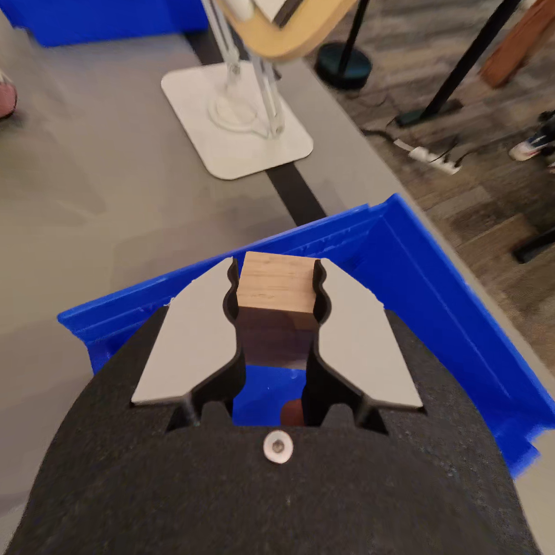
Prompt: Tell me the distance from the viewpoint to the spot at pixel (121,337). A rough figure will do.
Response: 201 millimetres.

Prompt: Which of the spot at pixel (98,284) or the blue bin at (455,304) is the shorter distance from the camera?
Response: The blue bin at (455,304).

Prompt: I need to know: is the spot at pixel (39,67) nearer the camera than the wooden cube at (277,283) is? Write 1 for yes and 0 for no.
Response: 0

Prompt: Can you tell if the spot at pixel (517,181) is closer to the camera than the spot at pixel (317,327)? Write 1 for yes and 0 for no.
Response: 0

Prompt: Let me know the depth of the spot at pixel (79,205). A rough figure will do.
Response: 288 millimetres.

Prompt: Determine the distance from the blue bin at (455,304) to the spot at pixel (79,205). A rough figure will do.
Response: 412 millimetres.

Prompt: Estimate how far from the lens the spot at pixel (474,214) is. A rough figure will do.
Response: 1364 millimetres.

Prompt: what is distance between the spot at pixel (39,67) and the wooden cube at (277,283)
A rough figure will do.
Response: 520 millimetres.

